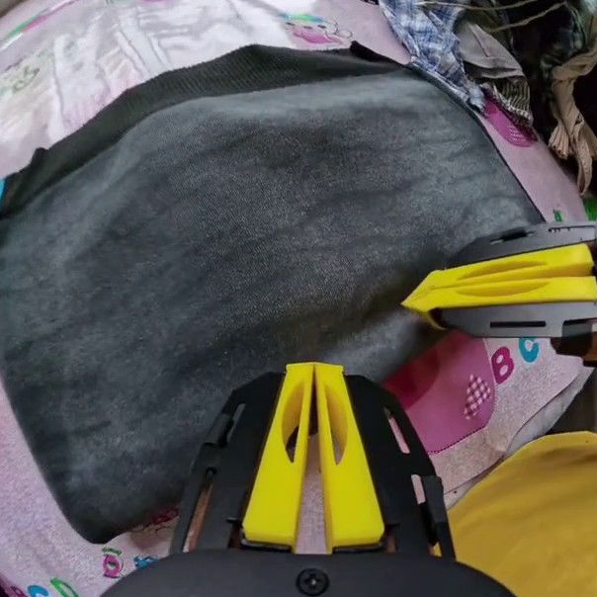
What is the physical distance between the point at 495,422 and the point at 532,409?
96mm

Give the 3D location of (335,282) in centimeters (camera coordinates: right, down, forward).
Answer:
(3.1, -1.4, 23.7)

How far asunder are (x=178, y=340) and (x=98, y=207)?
159mm

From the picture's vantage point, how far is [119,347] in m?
0.201

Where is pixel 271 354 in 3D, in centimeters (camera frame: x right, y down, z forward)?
(-2.2, 4.3, 21.6)

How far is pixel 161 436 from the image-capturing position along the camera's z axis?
0.189 metres

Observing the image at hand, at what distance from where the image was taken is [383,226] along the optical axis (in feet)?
0.855

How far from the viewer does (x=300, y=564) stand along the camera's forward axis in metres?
0.038

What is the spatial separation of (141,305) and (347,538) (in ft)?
0.733

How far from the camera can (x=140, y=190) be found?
22.8 cm

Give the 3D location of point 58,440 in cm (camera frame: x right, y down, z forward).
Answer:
(-21.6, 10.8, 16.8)

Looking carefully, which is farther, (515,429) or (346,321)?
(515,429)

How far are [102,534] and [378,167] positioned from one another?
455 millimetres

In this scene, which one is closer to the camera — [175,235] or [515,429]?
[175,235]

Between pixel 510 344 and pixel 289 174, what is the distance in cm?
35.2

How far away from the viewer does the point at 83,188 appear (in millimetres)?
231

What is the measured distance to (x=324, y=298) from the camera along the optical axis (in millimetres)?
232

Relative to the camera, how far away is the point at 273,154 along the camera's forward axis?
0.823 ft

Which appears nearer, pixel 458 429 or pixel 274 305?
pixel 274 305

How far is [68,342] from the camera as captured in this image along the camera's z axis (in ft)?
0.642
